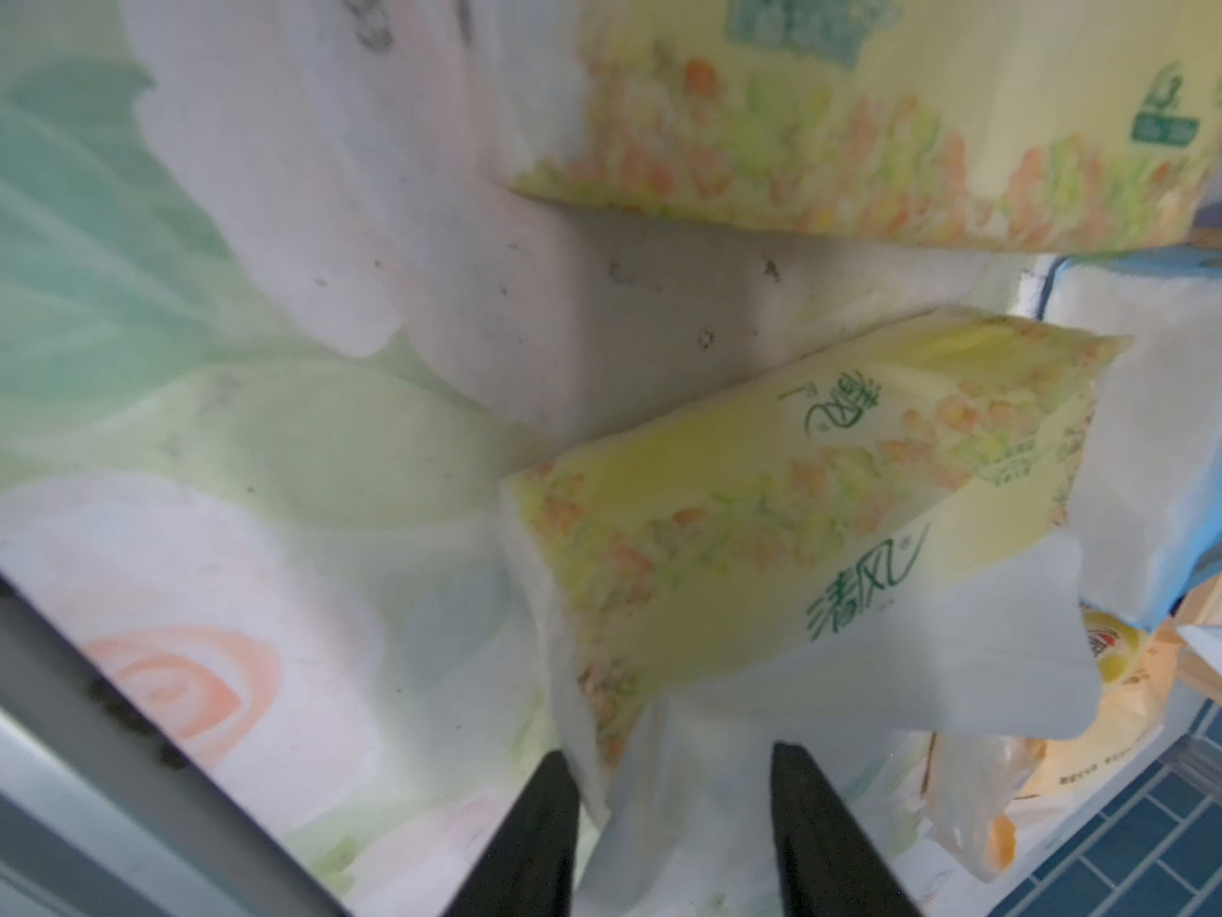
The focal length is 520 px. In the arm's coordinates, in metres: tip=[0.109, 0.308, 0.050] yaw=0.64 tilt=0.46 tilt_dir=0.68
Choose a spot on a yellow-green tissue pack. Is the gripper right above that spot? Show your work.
Yellow-green tissue pack: at (1029, 125)
Spot straight below the gripper: (593, 624)
Offset right in the image: about 0.056 m
Offset up in the image: about 0.098 m
Image right, in the arm's axes = (cos(yaw), sin(yaw)) = (cos(0.64), sin(0.64)) = (0.802, 0.597)
Image up, in the arm's axes = (-sin(yaw), cos(yaw)) = (-0.597, 0.802)
Move = offset right * image right + offset up * image up = 0.056 * (0.802, 0.597) + 0.098 * (-0.597, 0.802) = (-0.014, 0.112) m
Target = tip + move = (0.109, 0.308) + (-0.014, 0.112) = (0.095, 0.420) m
Length of the move = sqrt((-0.014)^2 + 0.112^2) = 0.113 m
Lined up (within 0.02 m)? 0.113 >= 0.02, so no
